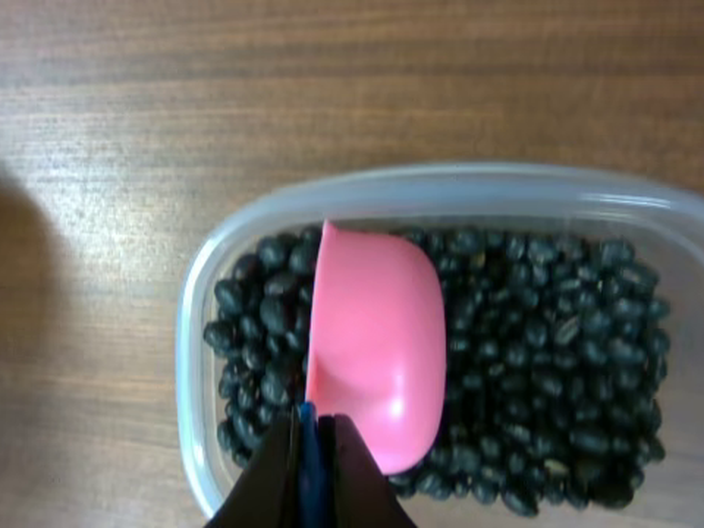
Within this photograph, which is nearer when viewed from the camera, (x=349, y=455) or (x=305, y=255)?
(x=349, y=455)

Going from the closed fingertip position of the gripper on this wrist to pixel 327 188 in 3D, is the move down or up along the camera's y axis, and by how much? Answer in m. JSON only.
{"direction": "up", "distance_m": 0.056}

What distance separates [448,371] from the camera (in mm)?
160

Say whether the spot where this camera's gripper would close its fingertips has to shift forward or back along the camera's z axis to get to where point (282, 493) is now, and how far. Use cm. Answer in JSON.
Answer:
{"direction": "back", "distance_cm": 3.2}

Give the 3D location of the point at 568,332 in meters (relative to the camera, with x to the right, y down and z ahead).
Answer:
(0.070, 0.022, 0.160)

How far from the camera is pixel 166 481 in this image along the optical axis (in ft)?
0.74

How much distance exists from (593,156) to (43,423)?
28.3cm

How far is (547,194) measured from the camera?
126mm

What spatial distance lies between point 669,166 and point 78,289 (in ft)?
0.86

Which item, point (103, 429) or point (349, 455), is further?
point (103, 429)

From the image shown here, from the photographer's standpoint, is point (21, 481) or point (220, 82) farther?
point (21, 481)

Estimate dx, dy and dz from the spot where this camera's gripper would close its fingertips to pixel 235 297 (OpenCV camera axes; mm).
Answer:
(-28, -24, 50)

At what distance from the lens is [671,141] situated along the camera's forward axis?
0.616 feet

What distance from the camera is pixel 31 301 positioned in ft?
0.74

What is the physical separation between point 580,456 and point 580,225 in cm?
7.5

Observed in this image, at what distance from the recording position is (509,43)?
0.19 metres

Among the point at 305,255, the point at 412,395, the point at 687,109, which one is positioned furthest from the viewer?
the point at 687,109

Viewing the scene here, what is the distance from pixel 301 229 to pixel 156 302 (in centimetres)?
10.9

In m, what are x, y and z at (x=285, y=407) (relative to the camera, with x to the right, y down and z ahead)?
(-0.021, 0.045, 0.148)

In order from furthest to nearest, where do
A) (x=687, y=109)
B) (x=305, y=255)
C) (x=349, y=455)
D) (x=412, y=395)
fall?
(x=687, y=109) > (x=305, y=255) > (x=412, y=395) > (x=349, y=455)

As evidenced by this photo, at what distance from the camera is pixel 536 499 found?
16.2 centimetres

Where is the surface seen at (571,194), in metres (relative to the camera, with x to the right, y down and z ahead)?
(0.056, -0.018, 0.126)

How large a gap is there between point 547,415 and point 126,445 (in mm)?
191

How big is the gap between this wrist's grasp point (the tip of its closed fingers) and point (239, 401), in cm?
6.5

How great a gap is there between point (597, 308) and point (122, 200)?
0.20 meters

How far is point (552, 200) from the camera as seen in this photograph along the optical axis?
0.13 metres

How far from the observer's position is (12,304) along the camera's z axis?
0.747 ft
